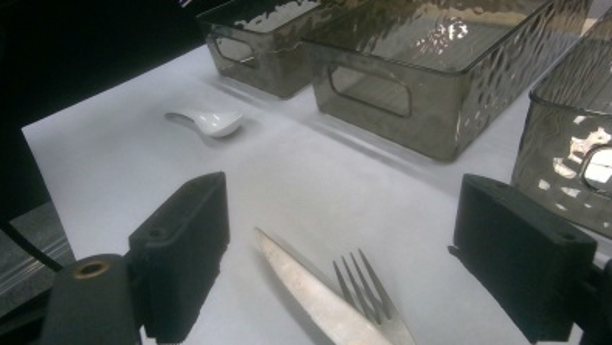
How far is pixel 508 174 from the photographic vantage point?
236 millimetres

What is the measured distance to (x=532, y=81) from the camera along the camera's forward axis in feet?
0.990

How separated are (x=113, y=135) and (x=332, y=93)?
0.865 ft

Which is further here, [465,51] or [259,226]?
[465,51]

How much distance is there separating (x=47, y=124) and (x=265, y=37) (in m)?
0.336

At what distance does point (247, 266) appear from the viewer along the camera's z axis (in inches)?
8.83

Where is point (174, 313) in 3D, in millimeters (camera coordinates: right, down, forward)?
(-26, 28, 66)

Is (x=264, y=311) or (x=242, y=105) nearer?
(x=264, y=311)

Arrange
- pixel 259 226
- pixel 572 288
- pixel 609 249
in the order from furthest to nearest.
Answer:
1. pixel 259 226
2. pixel 609 249
3. pixel 572 288

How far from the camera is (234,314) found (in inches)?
7.91

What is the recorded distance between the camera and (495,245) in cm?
8.4

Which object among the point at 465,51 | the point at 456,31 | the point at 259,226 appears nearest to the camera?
the point at 259,226

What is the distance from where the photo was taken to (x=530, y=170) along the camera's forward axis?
19.5 cm

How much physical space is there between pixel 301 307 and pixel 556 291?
0.149m

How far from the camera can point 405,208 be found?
23.4 cm

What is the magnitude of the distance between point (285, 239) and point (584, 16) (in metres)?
0.371

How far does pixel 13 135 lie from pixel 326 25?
1.131 metres

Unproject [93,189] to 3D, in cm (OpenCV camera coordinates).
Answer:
(-20.3, 1.6, 32.3)

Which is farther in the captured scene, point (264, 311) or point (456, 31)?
point (456, 31)

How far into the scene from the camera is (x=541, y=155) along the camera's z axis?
0.604 ft

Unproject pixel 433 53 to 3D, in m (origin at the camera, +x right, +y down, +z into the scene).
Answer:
(0.146, -0.137, 0.384)

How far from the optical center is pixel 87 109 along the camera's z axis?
461 millimetres

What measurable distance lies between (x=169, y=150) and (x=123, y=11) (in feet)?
2.373
